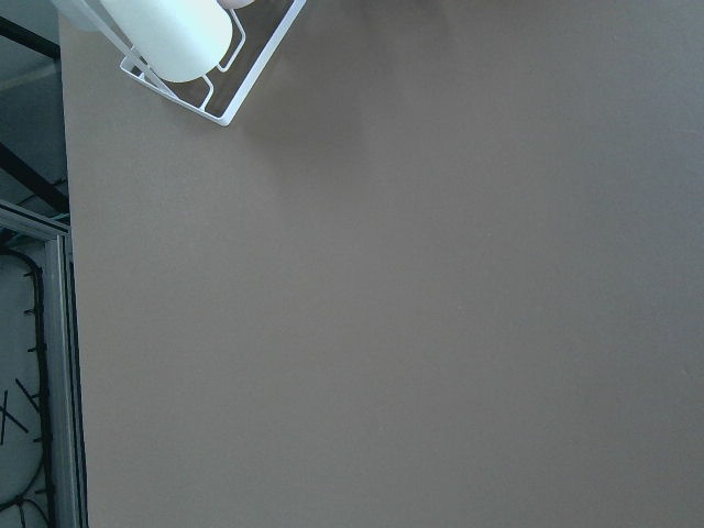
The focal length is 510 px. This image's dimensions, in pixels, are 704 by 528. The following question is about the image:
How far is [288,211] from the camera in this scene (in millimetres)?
458

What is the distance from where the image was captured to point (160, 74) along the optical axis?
409 mm

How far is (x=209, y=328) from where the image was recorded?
0.450 meters

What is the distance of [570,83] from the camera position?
1.423ft

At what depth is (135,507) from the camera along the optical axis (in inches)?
16.92

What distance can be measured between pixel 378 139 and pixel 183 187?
0.189 metres

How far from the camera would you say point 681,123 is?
0.410 metres

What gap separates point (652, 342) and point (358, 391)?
0.227m

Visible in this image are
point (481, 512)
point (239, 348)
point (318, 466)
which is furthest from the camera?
point (239, 348)

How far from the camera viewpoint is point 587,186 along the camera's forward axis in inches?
16.29

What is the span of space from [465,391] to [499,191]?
0.165m

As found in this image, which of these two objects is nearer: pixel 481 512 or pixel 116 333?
pixel 481 512

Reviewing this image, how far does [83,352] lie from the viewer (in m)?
0.470

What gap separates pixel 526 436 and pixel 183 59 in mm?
387

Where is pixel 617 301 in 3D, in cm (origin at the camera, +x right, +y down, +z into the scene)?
(20.3, 2.7, 39.2)

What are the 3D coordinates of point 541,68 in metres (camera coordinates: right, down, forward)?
(0.163, -0.171, 0.441)

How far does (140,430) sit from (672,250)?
460 millimetres

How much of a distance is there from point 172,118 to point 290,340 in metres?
0.252

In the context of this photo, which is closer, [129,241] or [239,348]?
[239,348]

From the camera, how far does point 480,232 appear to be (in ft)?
1.386

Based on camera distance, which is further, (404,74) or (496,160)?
(404,74)

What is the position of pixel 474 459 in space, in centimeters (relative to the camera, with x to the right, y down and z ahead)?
(9.3, 14.6, 38.8)

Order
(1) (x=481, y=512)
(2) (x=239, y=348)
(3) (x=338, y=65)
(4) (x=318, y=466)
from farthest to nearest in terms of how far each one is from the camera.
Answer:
(3) (x=338, y=65), (2) (x=239, y=348), (4) (x=318, y=466), (1) (x=481, y=512)
